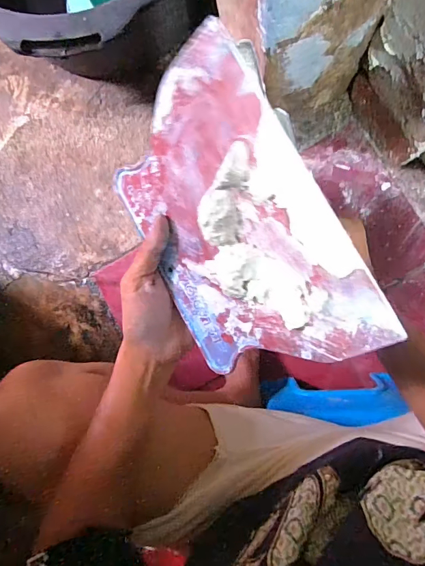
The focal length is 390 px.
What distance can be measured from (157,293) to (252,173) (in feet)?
0.40

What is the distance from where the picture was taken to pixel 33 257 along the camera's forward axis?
0.78 meters

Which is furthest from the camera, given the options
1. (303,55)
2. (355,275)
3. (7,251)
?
(7,251)

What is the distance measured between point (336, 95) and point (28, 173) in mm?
627

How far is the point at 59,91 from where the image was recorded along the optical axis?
81.1 centimetres

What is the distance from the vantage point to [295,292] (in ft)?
0.79

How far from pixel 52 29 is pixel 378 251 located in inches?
25.95

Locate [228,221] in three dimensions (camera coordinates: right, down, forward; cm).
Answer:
(1.0, -3.9, 24.8)

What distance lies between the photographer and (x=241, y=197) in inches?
9.64

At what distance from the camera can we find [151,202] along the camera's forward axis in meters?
0.29

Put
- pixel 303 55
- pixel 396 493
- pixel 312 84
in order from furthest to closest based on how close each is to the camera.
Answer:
pixel 312 84, pixel 303 55, pixel 396 493

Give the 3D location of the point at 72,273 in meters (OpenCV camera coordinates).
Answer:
(-0.278, -0.018, 0.766)

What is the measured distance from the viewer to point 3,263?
0.79 metres

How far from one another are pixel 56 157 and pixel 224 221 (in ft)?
2.22

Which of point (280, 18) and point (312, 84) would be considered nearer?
point (280, 18)

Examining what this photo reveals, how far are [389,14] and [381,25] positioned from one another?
2.9cm

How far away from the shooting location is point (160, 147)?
273 millimetres

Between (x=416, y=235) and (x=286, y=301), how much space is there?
0.58 m

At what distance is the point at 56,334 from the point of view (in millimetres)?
773

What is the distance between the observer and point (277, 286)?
0.805 ft

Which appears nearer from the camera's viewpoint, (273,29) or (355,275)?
(355,275)

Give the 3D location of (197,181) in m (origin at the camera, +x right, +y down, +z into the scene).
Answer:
(-0.010, -0.069, 0.262)

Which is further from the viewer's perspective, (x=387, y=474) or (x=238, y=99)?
(x=387, y=474)
